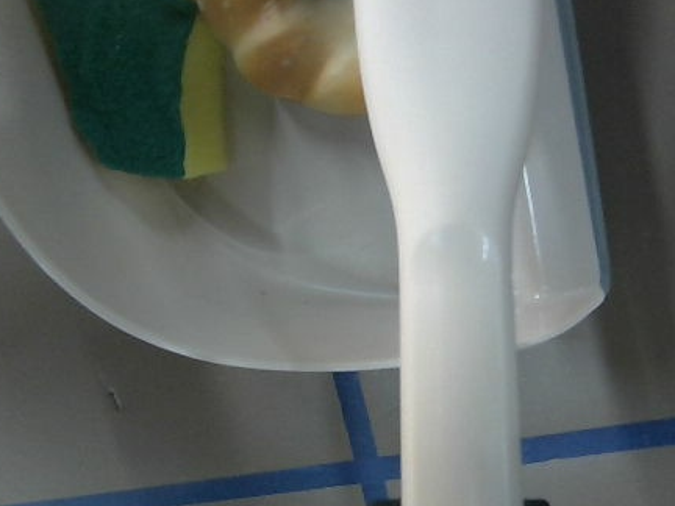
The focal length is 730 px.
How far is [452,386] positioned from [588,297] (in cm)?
11.0

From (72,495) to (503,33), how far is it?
0.885ft

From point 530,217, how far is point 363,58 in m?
0.099

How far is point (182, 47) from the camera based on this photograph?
0.237 meters

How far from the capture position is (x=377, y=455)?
0.882 feet

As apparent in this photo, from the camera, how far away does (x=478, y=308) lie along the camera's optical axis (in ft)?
0.469

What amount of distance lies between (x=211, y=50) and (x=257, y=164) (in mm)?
40

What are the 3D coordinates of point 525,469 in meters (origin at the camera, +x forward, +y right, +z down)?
(0.252, 0.067, 0.077)

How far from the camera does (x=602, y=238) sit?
22.8cm

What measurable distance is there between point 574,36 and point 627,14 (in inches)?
0.65

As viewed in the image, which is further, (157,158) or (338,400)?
(338,400)

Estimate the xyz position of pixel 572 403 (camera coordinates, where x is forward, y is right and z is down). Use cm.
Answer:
(24.2, 8.1, 5.2)

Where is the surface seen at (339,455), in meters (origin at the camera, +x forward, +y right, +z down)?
(0.274, 0.001, 0.077)

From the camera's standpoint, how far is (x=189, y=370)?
28.8 cm

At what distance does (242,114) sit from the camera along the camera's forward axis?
256 mm

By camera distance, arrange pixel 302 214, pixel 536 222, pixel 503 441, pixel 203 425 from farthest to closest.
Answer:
pixel 203 425 → pixel 302 214 → pixel 536 222 → pixel 503 441

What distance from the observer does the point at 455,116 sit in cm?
14.8

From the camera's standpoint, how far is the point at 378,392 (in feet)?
0.867

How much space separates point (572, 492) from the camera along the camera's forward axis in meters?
0.247

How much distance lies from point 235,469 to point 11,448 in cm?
10.5

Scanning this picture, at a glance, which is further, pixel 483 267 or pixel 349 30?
pixel 349 30

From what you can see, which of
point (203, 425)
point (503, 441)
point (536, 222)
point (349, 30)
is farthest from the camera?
point (203, 425)

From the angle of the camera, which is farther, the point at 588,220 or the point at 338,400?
the point at 338,400
